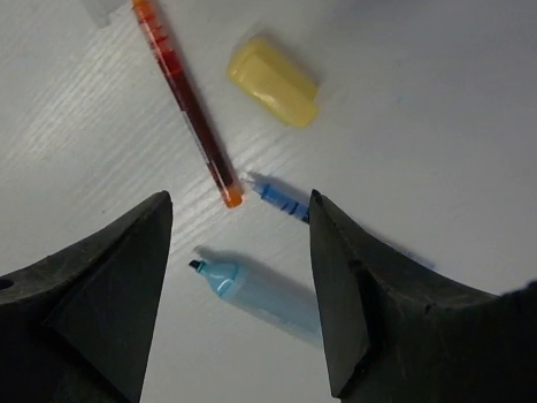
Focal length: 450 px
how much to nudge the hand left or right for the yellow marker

right: 0.7 cm

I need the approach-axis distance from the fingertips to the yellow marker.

about 7.5 cm

